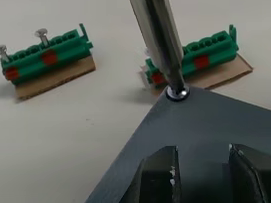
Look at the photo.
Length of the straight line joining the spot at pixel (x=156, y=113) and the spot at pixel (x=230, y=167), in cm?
Approx. 3.0 centimeters
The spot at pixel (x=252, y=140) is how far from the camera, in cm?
Approx. 10.9 centimeters
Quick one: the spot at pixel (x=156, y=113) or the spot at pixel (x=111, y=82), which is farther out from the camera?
The spot at pixel (x=111, y=82)
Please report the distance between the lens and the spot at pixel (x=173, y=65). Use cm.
Approx. 11.3 centimeters
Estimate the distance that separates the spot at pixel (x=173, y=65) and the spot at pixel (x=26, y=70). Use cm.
Approx. 12.3 centimeters
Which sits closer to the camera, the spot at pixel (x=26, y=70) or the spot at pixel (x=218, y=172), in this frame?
The spot at pixel (x=218, y=172)
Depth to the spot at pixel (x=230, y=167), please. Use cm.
Approx. 10.2 centimeters
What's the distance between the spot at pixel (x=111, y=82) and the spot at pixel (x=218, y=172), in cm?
Approx. 12.3 centimeters
